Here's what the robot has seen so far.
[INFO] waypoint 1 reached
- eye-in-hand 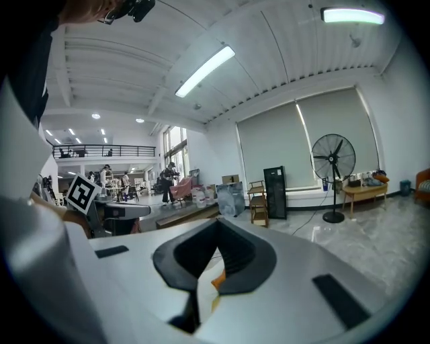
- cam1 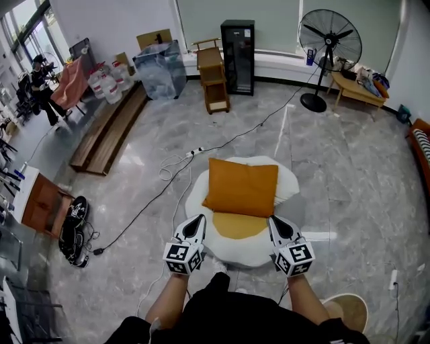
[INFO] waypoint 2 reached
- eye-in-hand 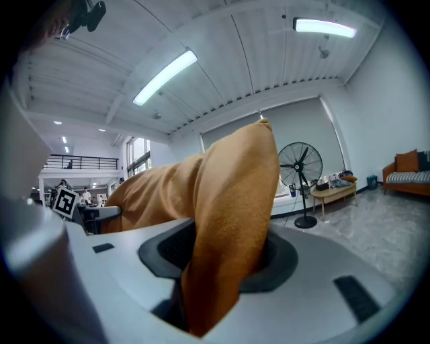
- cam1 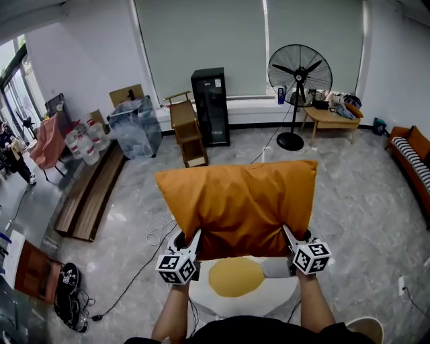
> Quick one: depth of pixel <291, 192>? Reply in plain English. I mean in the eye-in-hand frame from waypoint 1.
I'd estimate 2.04 m.
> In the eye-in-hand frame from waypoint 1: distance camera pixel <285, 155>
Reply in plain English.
It's 2.17 m away.
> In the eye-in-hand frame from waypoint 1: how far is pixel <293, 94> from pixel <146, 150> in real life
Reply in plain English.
About 7.94 m apart.
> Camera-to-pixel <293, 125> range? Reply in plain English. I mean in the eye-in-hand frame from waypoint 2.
That's 1.95 m.
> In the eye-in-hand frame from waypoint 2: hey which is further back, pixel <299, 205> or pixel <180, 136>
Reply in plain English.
Farther: pixel <180, 136>
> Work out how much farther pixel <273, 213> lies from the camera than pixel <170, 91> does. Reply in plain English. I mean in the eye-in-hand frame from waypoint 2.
0.47 m.
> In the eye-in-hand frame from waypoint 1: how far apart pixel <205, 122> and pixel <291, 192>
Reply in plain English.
That's roughly 3.35 m.
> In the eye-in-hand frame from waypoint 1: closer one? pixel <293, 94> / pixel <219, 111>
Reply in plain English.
Going with pixel <293, 94>.
